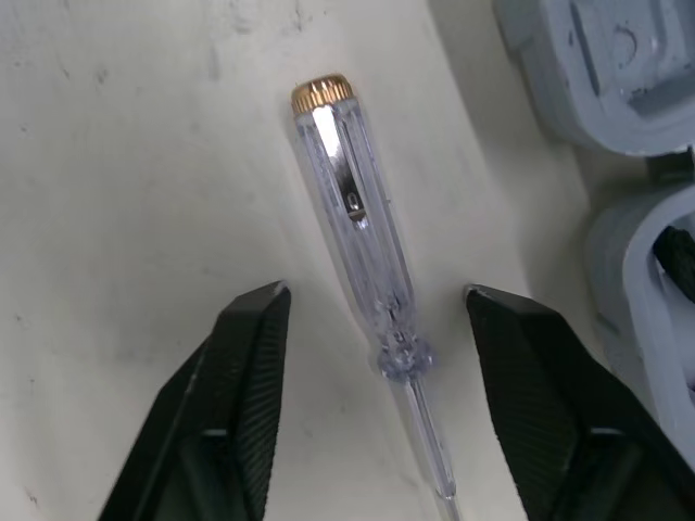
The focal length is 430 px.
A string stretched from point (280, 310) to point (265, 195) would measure 2.6 cm.
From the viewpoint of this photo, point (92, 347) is 10.3 cm away.
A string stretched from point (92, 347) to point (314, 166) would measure 7.0 cm.
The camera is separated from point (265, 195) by 9.5 cm.
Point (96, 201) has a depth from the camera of 9.4 cm.
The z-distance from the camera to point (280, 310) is 9.7 cm.
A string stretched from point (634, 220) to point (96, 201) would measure 11.4 cm.
